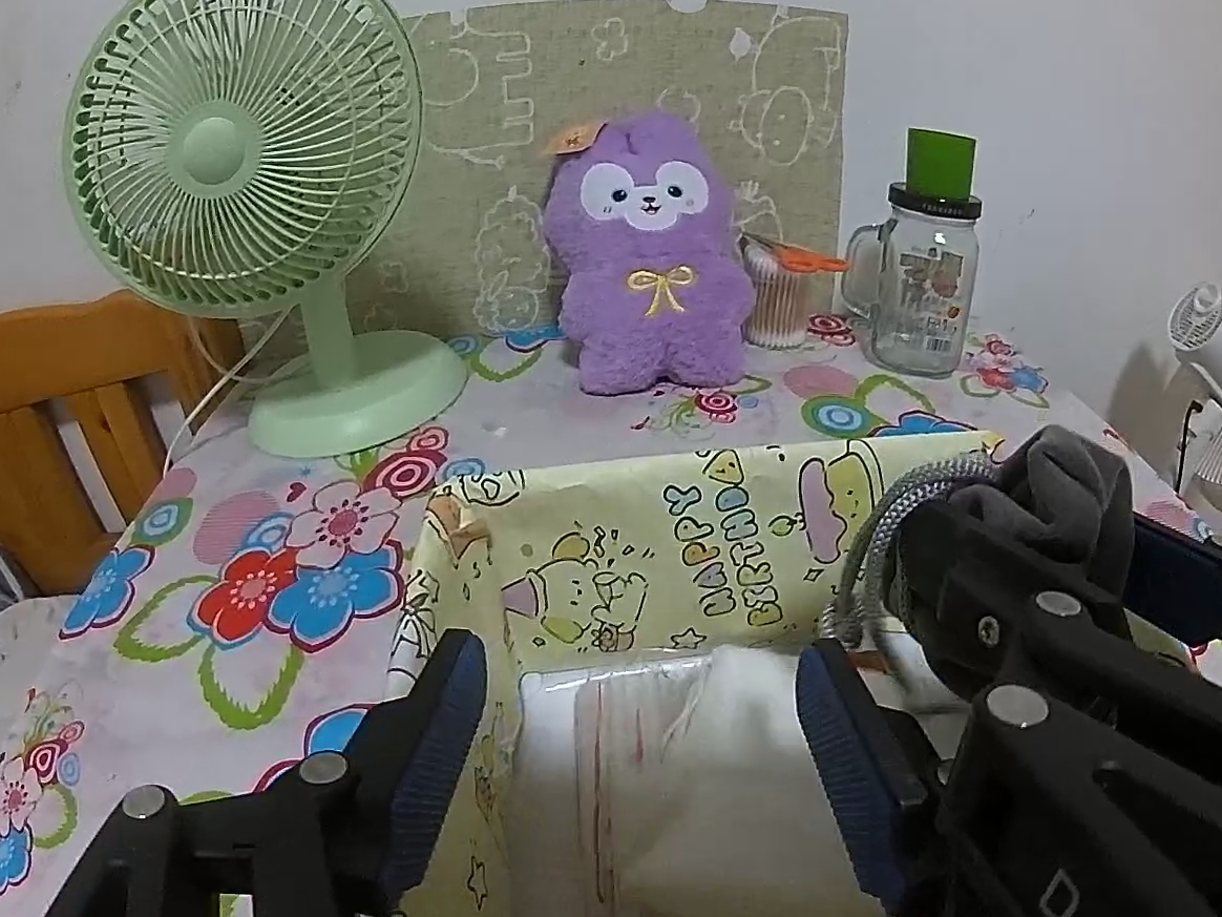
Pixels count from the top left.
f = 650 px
With x increasing to the right across the image, is the x-coordinate of the sock at x=1072, y=500 greater than that of the green desk fan?
yes
After a horizontal mirror of the image, is the green desk fan found to the right or left of the purple plush toy?
right
Looking from the camera, should the label 'the sock at x=1072, y=500 is on the right of the purple plush toy' be rejected?
no
A laser rangefinder at the camera fires one pulse that strikes both the purple plush toy and the sock at x=1072, y=500. Does the reflection off the purple plush toy come back earlier?
no
Suppose scene points in front of the lens get negative z values. Which object's z is the minimum of the two, the green desk fan or the sock at x=1072, y=500?
the green desk fan
For a loop over y counting up from 0 in top-left-origin pixel coordinates, which is reached first, the sock at x=1072, y=500 or the purple plush toy?
the purple plush toy
